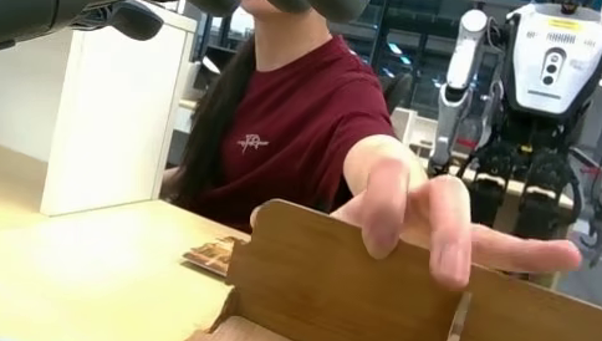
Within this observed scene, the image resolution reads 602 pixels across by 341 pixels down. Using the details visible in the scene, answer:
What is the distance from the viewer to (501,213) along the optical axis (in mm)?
1894

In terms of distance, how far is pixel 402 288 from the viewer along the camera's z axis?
21.9 cm

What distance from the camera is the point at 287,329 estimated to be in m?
0.239

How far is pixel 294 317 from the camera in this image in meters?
0.238

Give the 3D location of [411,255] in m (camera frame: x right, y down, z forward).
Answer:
(0.041, 0.032, 0.217)

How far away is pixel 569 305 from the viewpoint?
0.201m

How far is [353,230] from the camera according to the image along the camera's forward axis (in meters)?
0.224

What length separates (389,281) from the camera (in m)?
0.221

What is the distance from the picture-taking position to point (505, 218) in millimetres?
1889

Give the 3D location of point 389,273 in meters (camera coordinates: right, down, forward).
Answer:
(0.033, 0.040, 0.221)

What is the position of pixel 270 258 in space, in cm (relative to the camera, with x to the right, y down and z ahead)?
(-1.4, 3.8, 23.9)

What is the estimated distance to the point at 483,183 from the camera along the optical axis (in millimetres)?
1911
